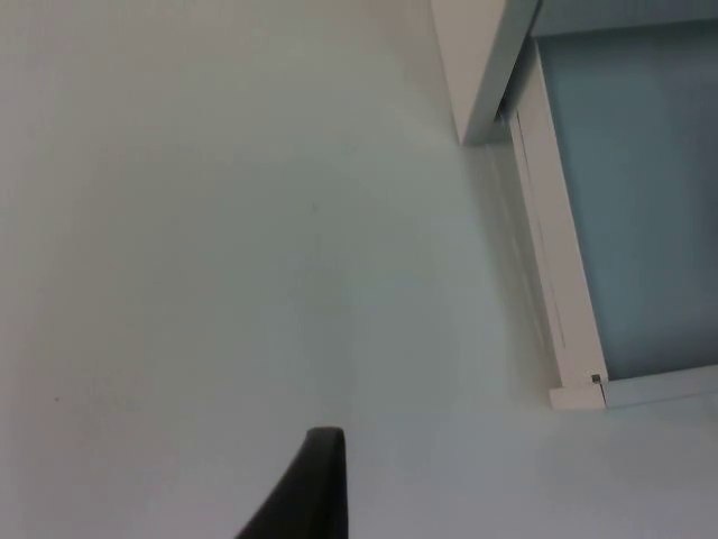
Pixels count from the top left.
need distance the surface at <102, 426> to the point located at <224, 225>
[metres] Leave out the unit. 0.130
camera to the point located at <224, 225> distance pls
[metres] Leave out the unit. 0.407
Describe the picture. A plain, pale surface fills most of the view, with a white-framed, blue-grey panel at the right and a dark, pointed shape at the bottom edge.
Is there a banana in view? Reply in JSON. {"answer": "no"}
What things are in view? A pale, plain surface, a blue-grey panel with a white frame, a white box-like piece at the top, and a dark pointed shape at the bottom.
Find the distance between the surface at <555, 103> and the surface at <311, 163>. [metres] Leave out the unit. 0.147
